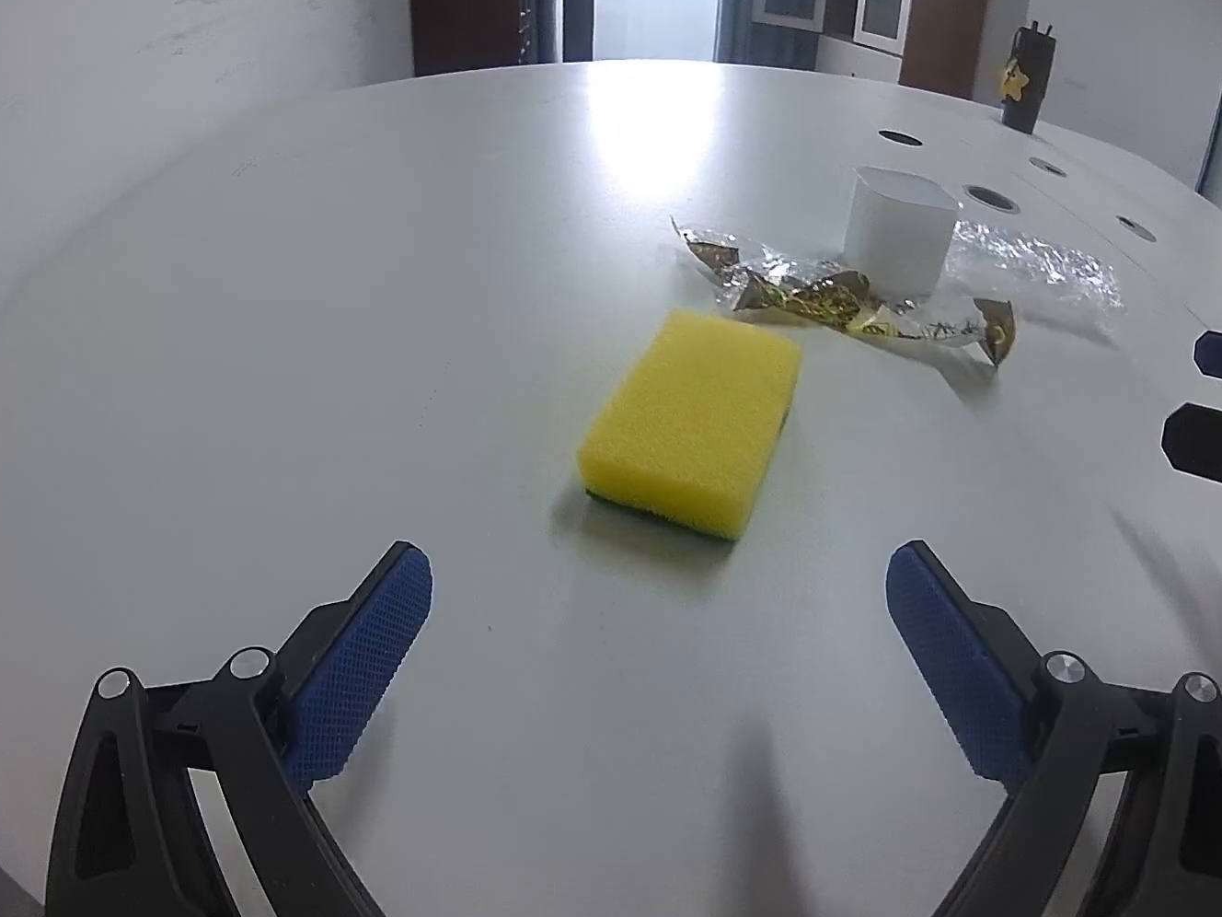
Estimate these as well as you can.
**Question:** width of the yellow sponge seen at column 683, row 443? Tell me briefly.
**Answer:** I'd put it at 5.5 cm.

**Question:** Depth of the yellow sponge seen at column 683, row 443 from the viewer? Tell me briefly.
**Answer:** Depth: 17.6 cm.

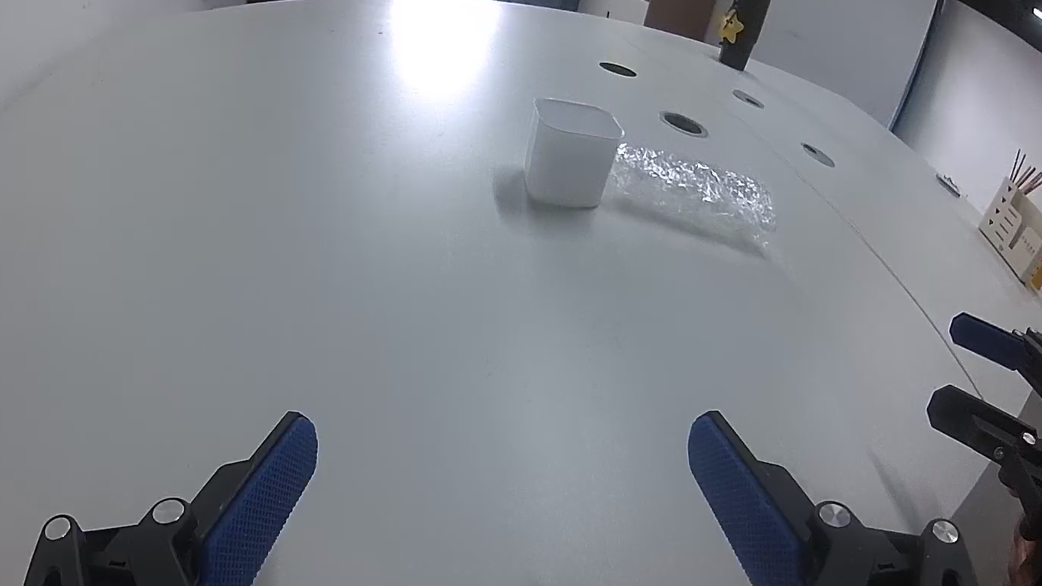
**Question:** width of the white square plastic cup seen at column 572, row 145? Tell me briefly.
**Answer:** I'd put it at 5.8 cm.

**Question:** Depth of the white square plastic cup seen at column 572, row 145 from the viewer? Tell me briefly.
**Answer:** Depth: 29.0 cm.

